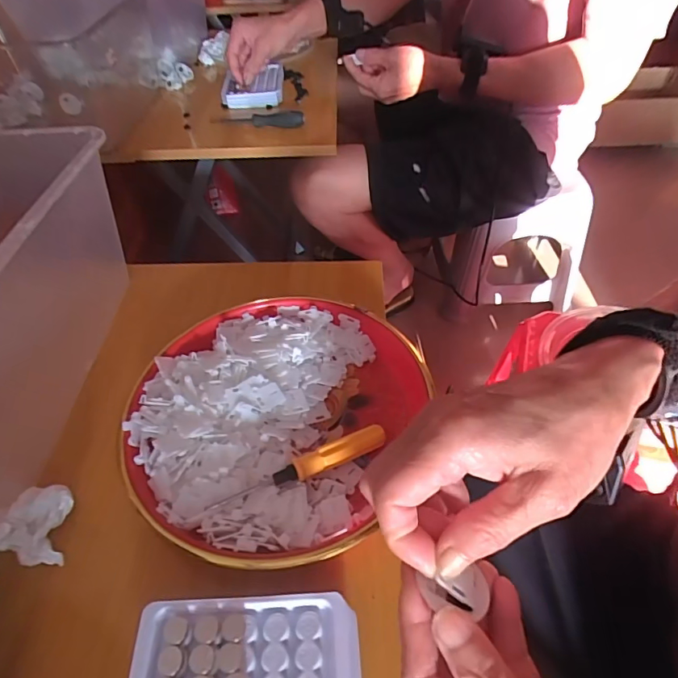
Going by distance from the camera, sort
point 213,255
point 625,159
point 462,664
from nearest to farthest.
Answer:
point 462,664, point 213,255, point 625,159

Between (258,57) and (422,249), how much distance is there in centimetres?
65.9

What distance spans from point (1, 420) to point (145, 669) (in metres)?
0.344

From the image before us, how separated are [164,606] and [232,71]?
2.387 ft

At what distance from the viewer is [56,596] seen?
275 millimetres

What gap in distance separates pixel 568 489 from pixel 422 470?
5.6cm

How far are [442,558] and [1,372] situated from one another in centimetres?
45.1

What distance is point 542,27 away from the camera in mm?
650

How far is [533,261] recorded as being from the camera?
4.259 ft

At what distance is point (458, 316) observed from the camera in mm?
1086

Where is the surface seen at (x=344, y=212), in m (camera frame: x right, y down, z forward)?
(0.009, -0.208, 0.756)

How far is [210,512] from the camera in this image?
0.928 feet

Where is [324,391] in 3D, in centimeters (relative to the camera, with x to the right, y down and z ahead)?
(-1.1, 4.1, 36.0)

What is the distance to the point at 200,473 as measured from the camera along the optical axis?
29.5cm

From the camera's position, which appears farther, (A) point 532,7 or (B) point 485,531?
(A) point 532,7

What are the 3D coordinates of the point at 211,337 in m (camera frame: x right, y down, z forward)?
(-0.108, -0.001, 0.387)

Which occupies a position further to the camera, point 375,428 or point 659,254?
point 659,254

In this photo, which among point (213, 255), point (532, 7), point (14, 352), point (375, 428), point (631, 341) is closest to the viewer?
point (631, 341)

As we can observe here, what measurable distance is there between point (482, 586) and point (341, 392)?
18.3 centimetres

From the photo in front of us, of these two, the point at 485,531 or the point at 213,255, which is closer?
the point at 485,531

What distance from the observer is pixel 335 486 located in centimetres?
30.6

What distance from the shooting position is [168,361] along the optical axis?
1.182ft

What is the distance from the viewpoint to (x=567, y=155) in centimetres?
78.4
